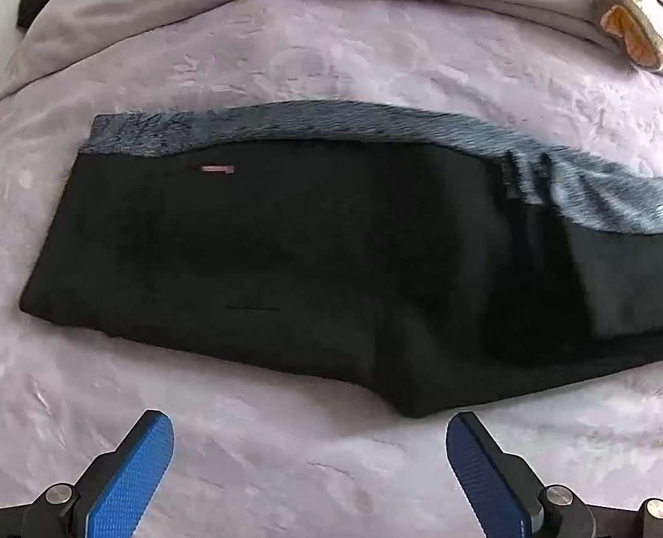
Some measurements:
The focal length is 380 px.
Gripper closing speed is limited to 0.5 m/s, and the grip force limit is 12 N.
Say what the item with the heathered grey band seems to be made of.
It seems to be made of soft fabric.
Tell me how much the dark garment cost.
I can't tell what the garment cost from a photo.
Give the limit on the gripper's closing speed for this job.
The gripper's closing speed is limited to 0.5 m/s.
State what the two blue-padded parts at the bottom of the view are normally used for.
Gripping and holding objects.
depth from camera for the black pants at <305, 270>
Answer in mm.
Roughly 234 millimeters.
